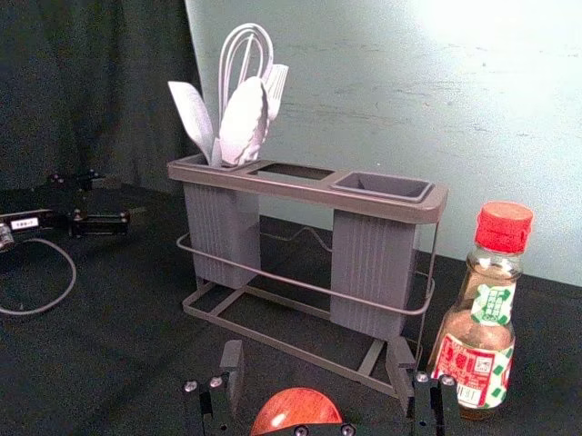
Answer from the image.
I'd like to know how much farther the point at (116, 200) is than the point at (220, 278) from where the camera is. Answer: 31 centimeters
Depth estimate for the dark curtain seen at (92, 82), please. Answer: 77 centimeters
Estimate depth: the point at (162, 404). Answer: 28 centimeters
